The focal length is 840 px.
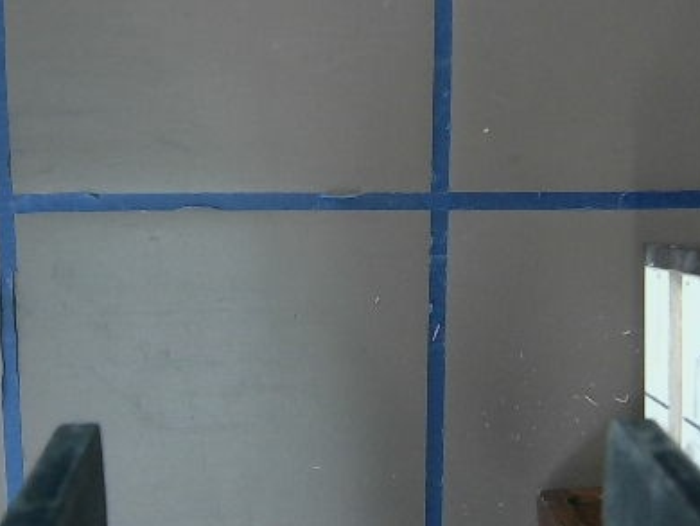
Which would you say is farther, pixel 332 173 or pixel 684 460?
pixel 332 173

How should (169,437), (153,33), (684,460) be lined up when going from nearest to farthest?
(684,460) < (153,33) < (169,437)

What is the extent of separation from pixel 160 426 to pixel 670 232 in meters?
0.30

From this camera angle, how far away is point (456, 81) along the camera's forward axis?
17.75 inches

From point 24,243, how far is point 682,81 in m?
0.37

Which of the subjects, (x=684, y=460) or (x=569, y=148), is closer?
(x=684, y=460)

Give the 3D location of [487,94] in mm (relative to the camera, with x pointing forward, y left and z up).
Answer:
(453, -73, 91)

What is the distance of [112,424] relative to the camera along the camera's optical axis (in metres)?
0.47

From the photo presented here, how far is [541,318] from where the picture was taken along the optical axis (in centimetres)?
47.3

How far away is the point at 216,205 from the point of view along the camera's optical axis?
455 millimetres

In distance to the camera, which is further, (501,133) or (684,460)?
(501,133)

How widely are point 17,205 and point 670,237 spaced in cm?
35.8

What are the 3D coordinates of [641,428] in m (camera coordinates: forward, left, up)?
(0.140, -0.047, -0.027)

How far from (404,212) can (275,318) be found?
0.09m

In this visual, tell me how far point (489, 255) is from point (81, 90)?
239 millimetres

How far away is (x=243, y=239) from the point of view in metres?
0.46

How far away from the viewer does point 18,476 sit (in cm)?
47.4

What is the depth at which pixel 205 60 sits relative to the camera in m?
0.44

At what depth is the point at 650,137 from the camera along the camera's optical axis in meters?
0.46

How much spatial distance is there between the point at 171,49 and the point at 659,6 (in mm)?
260

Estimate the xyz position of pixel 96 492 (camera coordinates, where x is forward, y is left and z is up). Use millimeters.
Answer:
(138, 42, -38)

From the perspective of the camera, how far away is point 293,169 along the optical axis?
454 mm

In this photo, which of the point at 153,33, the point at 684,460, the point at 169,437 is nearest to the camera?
the point at 684,460
